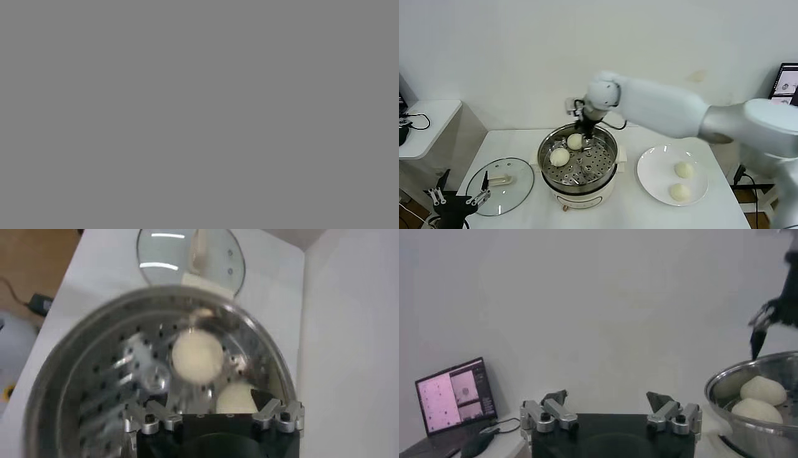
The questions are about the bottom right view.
[request] What is the distance between the camera and the laptop @ (455, 392), in m?
[reply] 0.840 metres
[request] Could you work out the distance between the spot at (734, 361) and the laptop @ (455, 392), in m?
[reply] 1.060 metres
[request] Where along the depth axis is the spot at (527, 258), counting from the camera, in m?
[reply] 0.765 metres
[request] How much is the distance from the spot at (616, 341) to the spot at (422, 243), in m?
[reply] 0.917 metres
[request] dist the spot at (493, 367) to the spot at (667, 328), in m?
[reply] 0.703 metres
